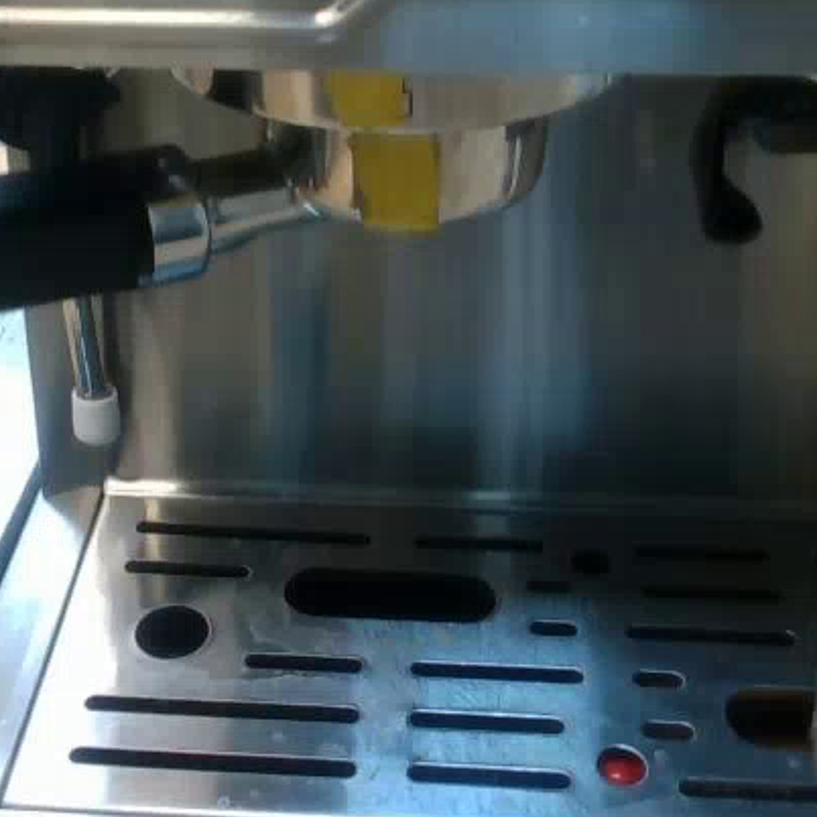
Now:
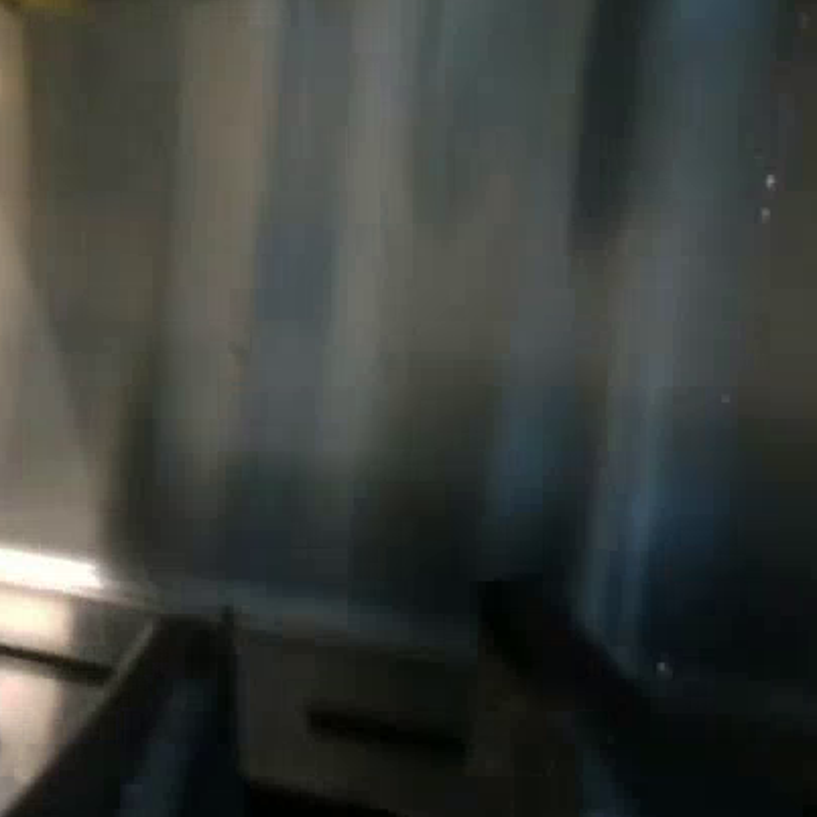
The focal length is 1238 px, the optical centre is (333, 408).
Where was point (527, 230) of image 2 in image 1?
[511, 270]
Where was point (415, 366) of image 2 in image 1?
[455, 345]
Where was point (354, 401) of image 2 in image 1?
[423, 367]
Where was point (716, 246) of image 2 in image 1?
[601, 270]
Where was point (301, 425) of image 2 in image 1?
[393, 385]
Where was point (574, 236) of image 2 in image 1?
[534, 271]
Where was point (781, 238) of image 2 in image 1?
[631, 263]
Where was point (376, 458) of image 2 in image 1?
[435, 398]
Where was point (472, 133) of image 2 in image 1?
[483, 226]
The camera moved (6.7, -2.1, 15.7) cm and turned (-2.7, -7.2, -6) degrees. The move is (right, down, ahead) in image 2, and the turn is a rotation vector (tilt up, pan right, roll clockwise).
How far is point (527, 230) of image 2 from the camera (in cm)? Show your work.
Same point in image 1: (511, 270)
Lens distortion: small
Without the rotation = (511, 270) rotated by (2.7, 7.2, 6) degrees = (692, 234)
Disparity in x = 692 - 527 = 165 px
Pixels from centre = 692 - 333 = 359 px
Depth = (focal length * move right - pixels from centre * move ahead) / disparity = (1238 * 6.7 - 359 * 15.7) / 165 = (8294.6 - 5636.3) / 165 = 2658.3 / 165 = 16.1 cm
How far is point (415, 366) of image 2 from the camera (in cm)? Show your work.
Same point in image 1: (455, 345)
Lens distortion: small
Without the rotation = (455, 345) rotated by (2.7, 7.2, 6) degrees = (625, 306)
Disparity in x = 625 - 415 = 210 px
Pixels from centre = 625 - 333 = 292 px
Depth = (focal length * move right - pixels from centre * move ahead) / disparity = (1238 * 6.7 - 292 * 15.7) / 210 = (8294.6 - 4584.4) / 210 = 3710.2 / 210 = 17.7 cm
